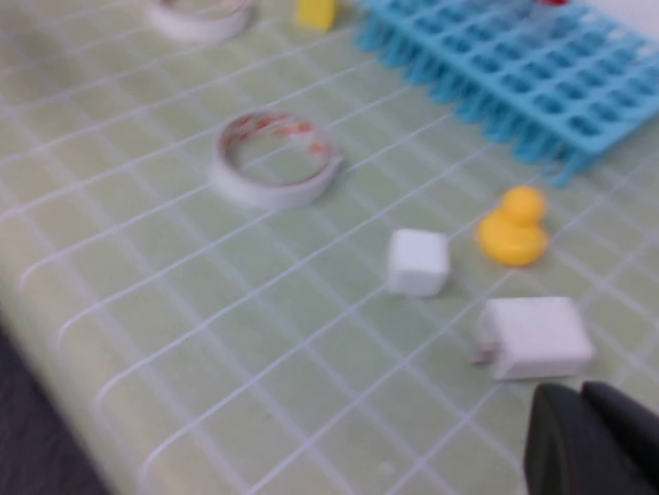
How far into the scene is the yellow rubber duck located at x=514, y=228, counting from the camera? 44.6 cm.
would the white cube located at x=419, y=263 be more than 5.9 cm across Nope
I want to know how far the white cube located at x=419, y=263 is from the yellow rubber duck located at x=514, y=228. It's about 8.7 cm.
